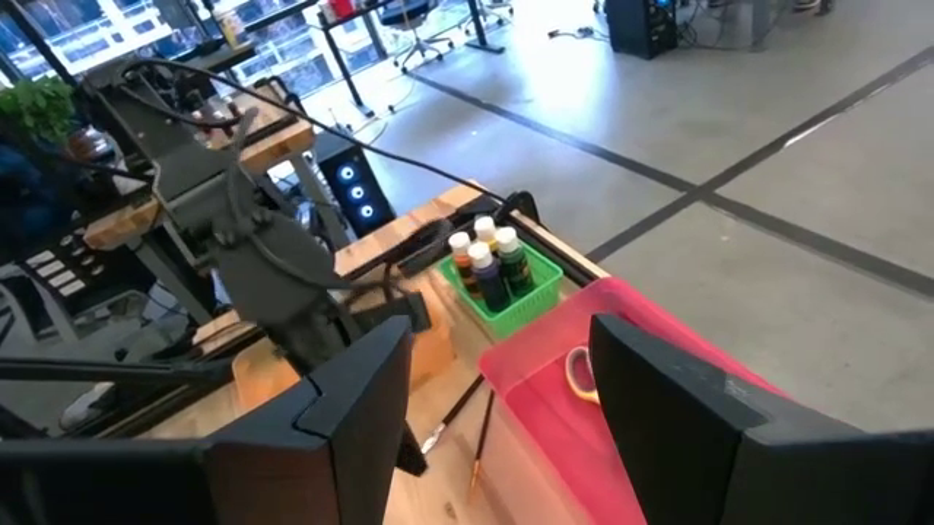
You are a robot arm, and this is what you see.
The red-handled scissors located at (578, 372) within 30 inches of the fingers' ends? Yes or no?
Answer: yes
